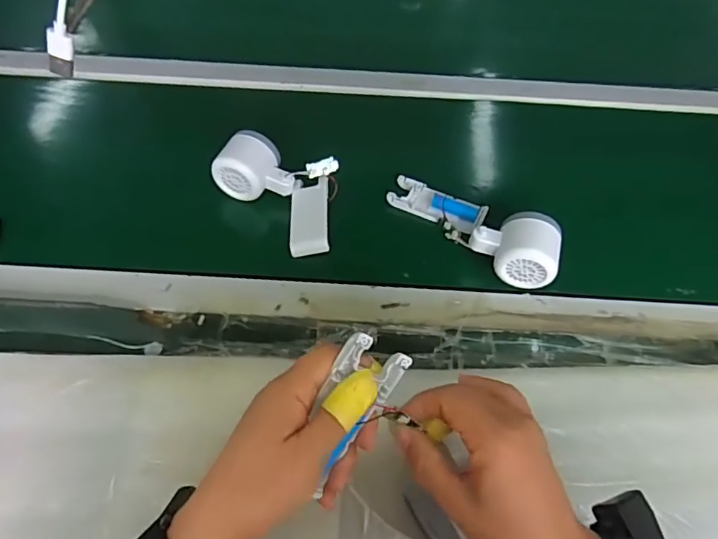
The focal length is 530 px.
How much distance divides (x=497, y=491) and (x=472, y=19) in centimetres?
79.8

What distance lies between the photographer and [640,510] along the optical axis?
0.340m

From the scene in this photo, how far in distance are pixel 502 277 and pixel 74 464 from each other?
15.66 inches

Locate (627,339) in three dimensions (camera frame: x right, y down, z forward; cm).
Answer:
(24.6, 6.4, 48.4)

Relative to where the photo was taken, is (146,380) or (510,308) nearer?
(146,380)

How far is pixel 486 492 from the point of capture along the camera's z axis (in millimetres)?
296

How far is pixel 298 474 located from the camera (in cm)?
28.2

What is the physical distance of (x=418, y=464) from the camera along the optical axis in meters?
0.322

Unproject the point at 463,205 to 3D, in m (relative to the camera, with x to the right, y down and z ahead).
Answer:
(0.112, -0.069, 0.567)

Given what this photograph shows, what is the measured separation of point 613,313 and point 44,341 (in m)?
0.526

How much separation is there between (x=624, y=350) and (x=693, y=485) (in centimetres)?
11.7

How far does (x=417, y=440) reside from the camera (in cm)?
33.0

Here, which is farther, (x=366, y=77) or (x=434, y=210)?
(x=366, y=77)

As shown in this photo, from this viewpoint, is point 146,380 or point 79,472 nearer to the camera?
point 79,472

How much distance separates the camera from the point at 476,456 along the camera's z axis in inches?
11.80

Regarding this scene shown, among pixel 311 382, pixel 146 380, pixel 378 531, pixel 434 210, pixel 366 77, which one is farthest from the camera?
pixel 366 77

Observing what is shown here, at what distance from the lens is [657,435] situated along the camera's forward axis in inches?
17.22

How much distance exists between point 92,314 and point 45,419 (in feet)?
0.310

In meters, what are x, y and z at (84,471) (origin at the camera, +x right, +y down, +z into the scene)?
(-0.209, 0.154, 0.403)

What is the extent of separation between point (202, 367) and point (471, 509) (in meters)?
0.253

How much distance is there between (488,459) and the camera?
0.975ft

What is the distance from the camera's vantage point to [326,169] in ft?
1.832

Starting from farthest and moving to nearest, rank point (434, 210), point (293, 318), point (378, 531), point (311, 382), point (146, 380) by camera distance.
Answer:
point (434, 210) > point (293, 318) > point (146, 380) > point (378, 531) > point (311, 382)
